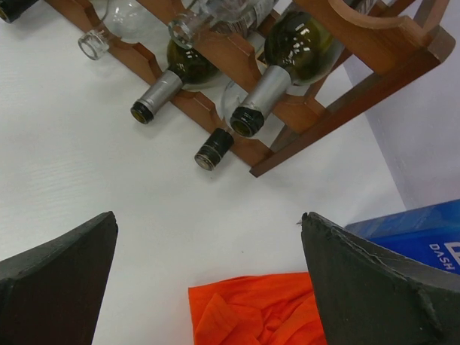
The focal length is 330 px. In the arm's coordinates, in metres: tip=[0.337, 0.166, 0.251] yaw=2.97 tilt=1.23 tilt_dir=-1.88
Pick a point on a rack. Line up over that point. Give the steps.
Rack: pixel (400, 44)
Spot straight below the gripper: (132, 260)
Error right in the image ≈ 0.134 m
Error up in the image ≈ 0.128 m
Image right, in the arm's axes = (cos(yaw), sin(yaw)) = (cos(2.97), sin(2.97)) = (-0.985, 0.171)
Image up, in the arm's axes = (-sin(yaw), cos(yaw)) = (-0.171, -0.985)
Move = error right * image right + error up * image up = 0.134 * (-0.985, 0.171) + 0.128 * (-0.171, -0.985) = (-0.154, -0.103) m
New position = tip + move = (0.337, 0.166) + (-0.154, -0.103) = (0.183, 0.063) m
Distance to move = sqrt((-0.154)^2 + (-0.103)^2) = 0.185 m
Lined up before moving (within 0.02 m)? 0.185 >= 0.02, so no
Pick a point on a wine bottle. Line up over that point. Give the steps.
Wine bottle: pixel (192, 71)
Spot straight below the gripper: (132, 260)
Error right in the image ≈ 0.047 m
Error up in the image ≈ 0.224 m
Image right, in the arm's axes = (cos(yaw), sin(yaw)) = (cos(2.97), sin(2.97)) = (-0.985, 0.171)
Image up, in the arm's axes = (-sin(yaw), cos(yaw)) = (-0.171, -0.985)
Move = error right * image right + error up * image up = 0.047 * (-0.985, 0.171) + 0.224 * (-0.171, -0.985) = (-0.085, -0.213) m
New position = tip + move = (0.337, 0.166) + (-0.085, -0.213) = (0.252, -0.047) m
Distance to move = sqrt((-0.085)^2 + (-0.213)^2) = 0.229 m
Lined up before moving (within 0.02 m)? 0.229 >= 0.02, so no
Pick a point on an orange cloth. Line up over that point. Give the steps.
Orange cloth: pixel (254, 312)
Spot straight below the gripper: (132, 260)
Error right in the image ≈ 0.138 m
Error up in the image ≈ -0.056 m
Image right, in the arm's axes = (cos(yaw), sin(yaw)) = (cos(2.97), sin(2.97)) = (-0.985, 0.171)
Image up, in the arm's axes = (-sin(yaw), cos(yaw)) = (-0.171, -0.985)
Move = error right * image right + error up * image up = 0.138 * (-0.985, 0.171) + (-0.056) * (-0.171, -0.985) = (-0.126, 0.079) m
New position = tip + move = (0.337, 0.166) + (-0.126, 0.079) = (0.211, 0.245) m
Distance to move = sqrt((-0.126)^2 + 0.079^2) = 0.149 m
Lined up before moving (within 0.02 m)? 0.149 >= 0.02, so no
